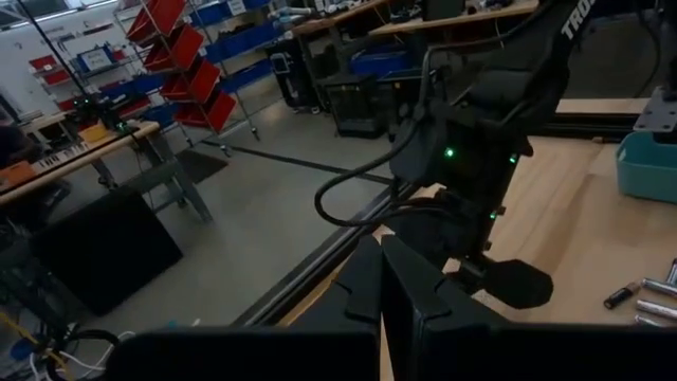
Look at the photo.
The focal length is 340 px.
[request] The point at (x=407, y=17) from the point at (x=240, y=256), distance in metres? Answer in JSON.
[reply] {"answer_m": 2.62}
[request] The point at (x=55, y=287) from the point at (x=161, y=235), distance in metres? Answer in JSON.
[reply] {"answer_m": 0.72}
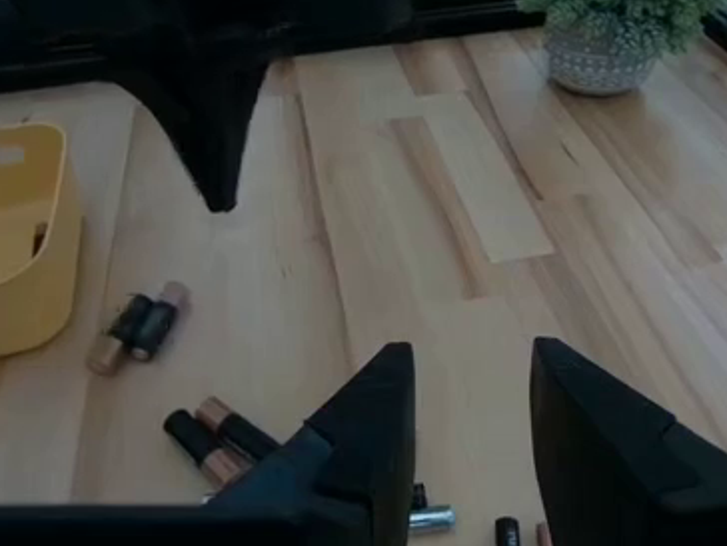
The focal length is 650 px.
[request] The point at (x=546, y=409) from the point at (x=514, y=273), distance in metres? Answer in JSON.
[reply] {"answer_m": 0.30}
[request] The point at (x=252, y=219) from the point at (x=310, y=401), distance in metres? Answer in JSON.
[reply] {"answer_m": 0.15}
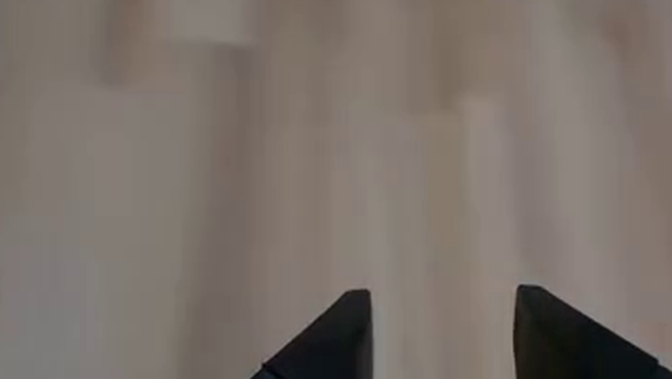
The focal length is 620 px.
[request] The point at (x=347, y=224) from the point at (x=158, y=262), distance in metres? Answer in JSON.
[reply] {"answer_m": 0.08}
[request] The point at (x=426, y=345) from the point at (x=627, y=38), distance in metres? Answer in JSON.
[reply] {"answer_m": 0.19}
